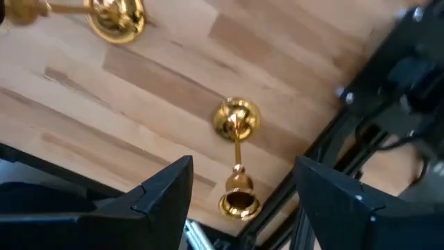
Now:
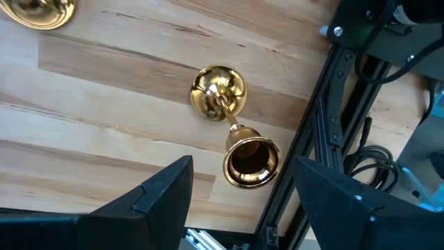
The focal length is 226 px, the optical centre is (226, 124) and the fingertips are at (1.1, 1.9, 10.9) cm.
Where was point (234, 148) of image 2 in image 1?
[231, 192]
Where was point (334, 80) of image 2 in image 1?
[336, 136]
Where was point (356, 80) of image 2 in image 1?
[355, 142]
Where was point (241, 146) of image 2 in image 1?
[235, 192]
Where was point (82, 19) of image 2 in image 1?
[144, 41]
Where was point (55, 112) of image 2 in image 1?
[105, 103]
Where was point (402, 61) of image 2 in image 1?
[402, 133]
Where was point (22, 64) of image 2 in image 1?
[90, 63]
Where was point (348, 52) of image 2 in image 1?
[353, 117]
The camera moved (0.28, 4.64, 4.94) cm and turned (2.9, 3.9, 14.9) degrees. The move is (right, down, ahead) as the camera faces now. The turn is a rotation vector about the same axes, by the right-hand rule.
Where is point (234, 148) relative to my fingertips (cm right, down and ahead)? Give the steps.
In image 1: (231, 192)
Lens distortion: small
Without the rotation = (231, 192) rotated by (-2.9, -3.9, -14.9) degrees = (235, 203)
Parallax in y = 203 - 148 = 55 px
Pixels from centre = 203 - 124 = 79 px
Depth = (focal length · move down - pixels from centre · move ahead) / parallax = (226 · 4.64 - 79 · 4.94) / 55 = (1048.64 - 390.26) / 55 = 658.38 / 55 = 12.0 cm
Right of the camera = (x - centre x) · depth / focal length = (234 - 226) · 12.0 / 226 = 0.4 cm
Down from the camera = (y - centre y) · depth / focal length = (148 - 124) · 12.0 / 226 = 1.3 cm
From the fingertips = (right, down, depth) - fingertips = (0.4, 1.3, 12.0) - (1.1, 1.9, 10.9) = (-0.7, -0.6, 1.1) cm
Is that point where the fingertips would close? maybe
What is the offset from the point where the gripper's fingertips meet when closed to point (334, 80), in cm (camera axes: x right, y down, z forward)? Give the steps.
In image 1: (336, 136)
Lens distortion: small
Without the rotation = (336, 136) rotated by (-2.9, -3.9, -14.9) degrees = (319, 121)
Parallax in y = 121 - 80 = 41 px
Pixels from centre = 121 - 124 = -3 px
Depth = (focal length · move down - pixels from centre · move ahead) / parallax = (226 · 4.64 - (-3) · 4.94) / 41 = (1048.64 - (-14.82)) / 41 = 1063.46 / 41 = 25.9 cm
Right of the camera = (x - centre x) · depth / focal length = (334 - 226) · 25.9 / 226 = 12.4 cm
Down from the camera = (y - centre y) · depth / focal length = (80 - 124) · 25.9 / 226 = -5.0 cm
From the fingertips = (right, down, depth) - fingertips = (12.4, -5.0, 25.9) - (1.1, 1.9, 10.9) = (11.3, -6.9, 15.0) cm
Is that point where the fingertips would close? no
